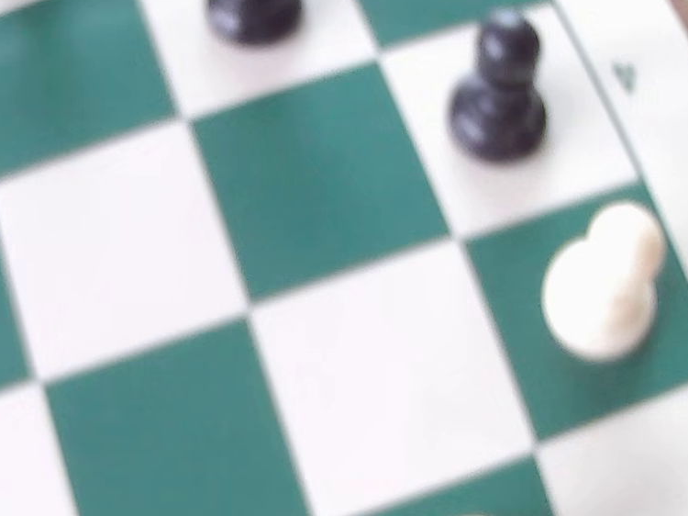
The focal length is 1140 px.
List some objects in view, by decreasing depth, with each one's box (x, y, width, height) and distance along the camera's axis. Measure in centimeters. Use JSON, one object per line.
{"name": "black chess piece", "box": [449, 8, 99, 155], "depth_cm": 17.5}
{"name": "white chess piece", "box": [541, 202, 125, 160], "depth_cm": 16.0}

